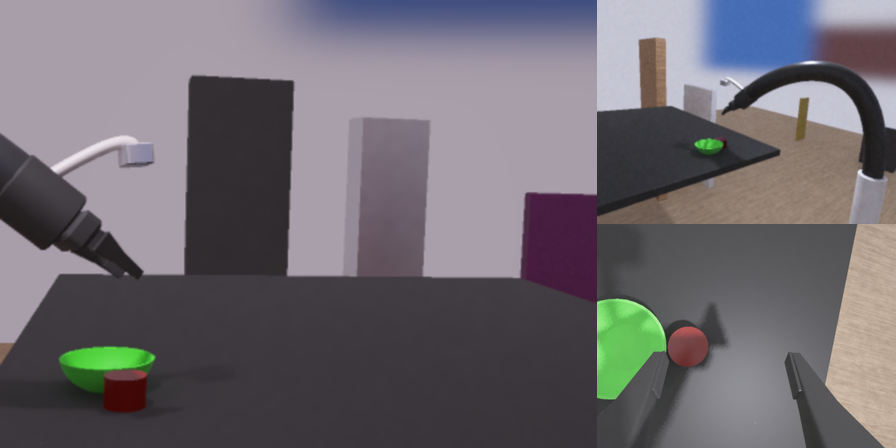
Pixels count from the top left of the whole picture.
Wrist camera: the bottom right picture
left or right from the gripper to the bowl = left
the bowl approach depth from the jaw tips = 0.085 m
sensor-to-cylinder distance = 0.230 m
end effector lateral offset to the cylinder = left 0.047 m
